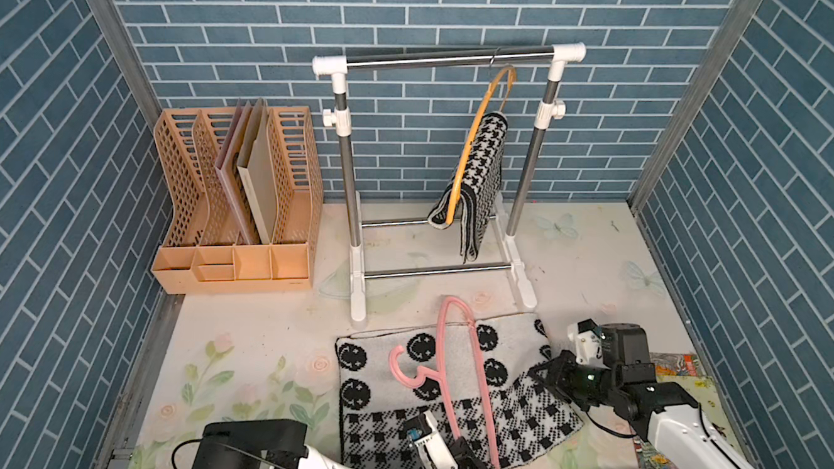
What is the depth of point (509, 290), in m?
1.054
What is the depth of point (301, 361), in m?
0.946
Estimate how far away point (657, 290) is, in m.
1.067
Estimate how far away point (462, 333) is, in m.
0.966
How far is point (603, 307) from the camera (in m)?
1.031
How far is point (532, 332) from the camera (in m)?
0.948
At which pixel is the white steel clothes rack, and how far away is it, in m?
(525, 290), 1.012 m
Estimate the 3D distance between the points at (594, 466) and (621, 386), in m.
0.248
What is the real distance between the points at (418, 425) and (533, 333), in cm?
37.6
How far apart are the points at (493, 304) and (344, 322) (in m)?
0.336
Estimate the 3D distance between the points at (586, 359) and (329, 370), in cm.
48.4
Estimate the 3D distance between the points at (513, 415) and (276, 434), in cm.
52.7
